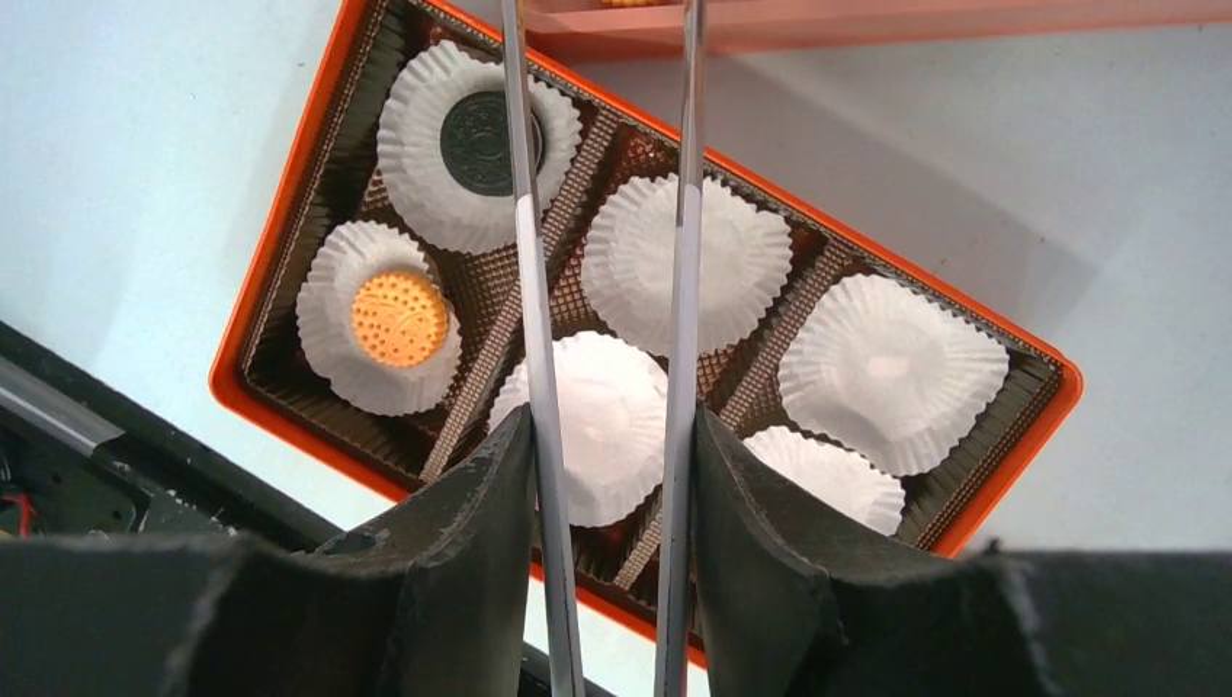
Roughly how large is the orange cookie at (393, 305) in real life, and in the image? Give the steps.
Real size ≈ 4.7 cm
Edges: (377, 274), (421, 361)
Size in pixels = √((421 - 377)² + (361 - 274)²) = 97 px
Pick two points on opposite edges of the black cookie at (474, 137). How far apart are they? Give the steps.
Real size ≈ 4.3 cm
Edges: (472, 93), (478, 193)
Size in pixels = √((478 - 472)² + (193 - 93)²) = 100 px
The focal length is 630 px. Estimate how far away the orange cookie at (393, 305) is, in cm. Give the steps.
Distance = focal length × real size / size in pixels = 630 × 4.7 / 97 = 30.5 cm
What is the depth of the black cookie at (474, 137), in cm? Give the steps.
Distance = focal length × real size / size in pixels = 630 × 4.3 / 100 = 27.1 cm
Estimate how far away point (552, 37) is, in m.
0.25
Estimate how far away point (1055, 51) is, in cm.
26.1
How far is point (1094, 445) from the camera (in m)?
0.30
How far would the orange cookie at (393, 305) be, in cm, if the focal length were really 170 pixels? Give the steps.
Distance = focal length × real size / size in pixels = 170 × 4.7 / 97 = 8.2 cm
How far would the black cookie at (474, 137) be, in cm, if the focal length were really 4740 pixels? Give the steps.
Distance = focal length × real size / size in pixels = 4740 × 4.3 / 100 = 203.8 cm
